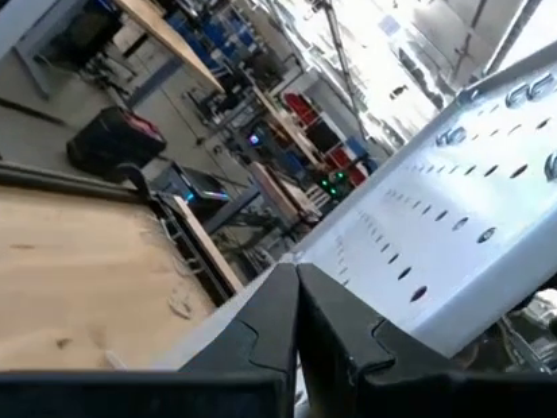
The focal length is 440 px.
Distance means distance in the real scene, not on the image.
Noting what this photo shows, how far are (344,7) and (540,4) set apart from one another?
2.215m

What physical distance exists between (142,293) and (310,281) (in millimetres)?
552

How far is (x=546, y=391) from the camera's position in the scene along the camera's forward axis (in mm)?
36

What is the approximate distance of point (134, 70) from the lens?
3978 millimetres

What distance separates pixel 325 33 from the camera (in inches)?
187.52

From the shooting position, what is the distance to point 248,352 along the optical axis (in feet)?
0.206

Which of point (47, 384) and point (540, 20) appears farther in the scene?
point (540, 20)

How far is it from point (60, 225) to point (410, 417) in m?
0.579

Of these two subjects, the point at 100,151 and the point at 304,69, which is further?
the point at 304,69

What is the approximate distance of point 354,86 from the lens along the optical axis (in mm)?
4801

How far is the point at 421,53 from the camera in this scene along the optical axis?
4472 mm

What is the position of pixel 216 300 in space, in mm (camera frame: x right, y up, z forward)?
(-111, -162, 777)

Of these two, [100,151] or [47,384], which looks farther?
[100,151]

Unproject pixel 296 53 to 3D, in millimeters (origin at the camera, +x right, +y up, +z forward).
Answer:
(190, 1727, 4846)

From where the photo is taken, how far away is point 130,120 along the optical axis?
98.11 inches

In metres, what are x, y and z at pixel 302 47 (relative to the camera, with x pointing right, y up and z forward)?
(0.263, 1.775, 4.817)

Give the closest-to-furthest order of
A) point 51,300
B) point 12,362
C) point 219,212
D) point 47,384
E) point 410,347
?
1. point 47,384
2. point 410,347
3. point 12,362
4. point 51,300
5. point 219,212

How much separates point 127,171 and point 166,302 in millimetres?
273

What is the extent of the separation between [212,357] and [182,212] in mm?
841

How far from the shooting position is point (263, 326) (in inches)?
2.80

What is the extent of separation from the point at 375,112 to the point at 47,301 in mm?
4691

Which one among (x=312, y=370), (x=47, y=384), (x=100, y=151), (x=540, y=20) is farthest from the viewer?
(x=540, y=20)

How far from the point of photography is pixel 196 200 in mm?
2130
